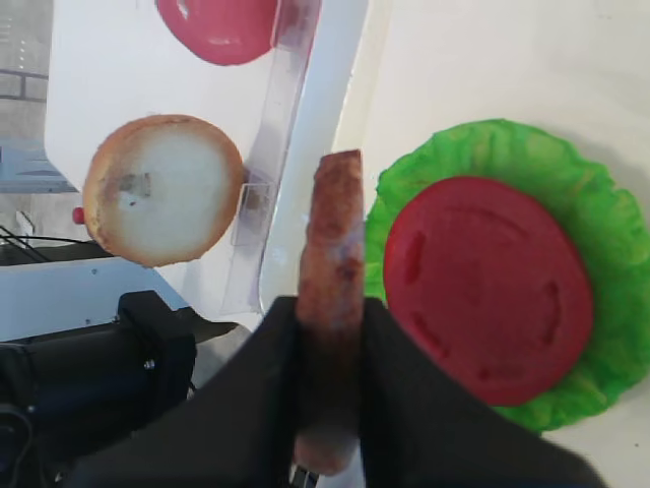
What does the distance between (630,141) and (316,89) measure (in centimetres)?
14.5

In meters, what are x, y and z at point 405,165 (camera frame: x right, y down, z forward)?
(0.034, -0.028, 0.217)

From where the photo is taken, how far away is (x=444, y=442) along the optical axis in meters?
0.06

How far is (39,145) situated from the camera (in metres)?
1.14

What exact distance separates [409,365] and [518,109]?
15.2cm

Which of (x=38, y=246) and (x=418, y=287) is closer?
(x=418, y=287)

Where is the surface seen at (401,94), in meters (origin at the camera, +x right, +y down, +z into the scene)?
(0.036, -0.066, 0.243)

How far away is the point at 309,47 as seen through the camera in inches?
9.92

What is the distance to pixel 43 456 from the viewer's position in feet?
1.25

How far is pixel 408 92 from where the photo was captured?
240 mm

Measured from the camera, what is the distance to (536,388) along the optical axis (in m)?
0.17

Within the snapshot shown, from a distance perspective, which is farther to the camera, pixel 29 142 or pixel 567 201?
pixel 29 142

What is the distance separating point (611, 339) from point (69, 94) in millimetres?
573

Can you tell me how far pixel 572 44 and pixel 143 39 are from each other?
358 mm

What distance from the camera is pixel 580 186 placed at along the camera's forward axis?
16.7 cm

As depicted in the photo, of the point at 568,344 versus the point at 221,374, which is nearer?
the point at 221,374

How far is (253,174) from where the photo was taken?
0.32m

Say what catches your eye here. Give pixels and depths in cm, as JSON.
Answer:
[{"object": "patty", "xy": [332, 234], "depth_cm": 11.1}, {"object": "tomato slice", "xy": [488, 291], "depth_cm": 18.4}]
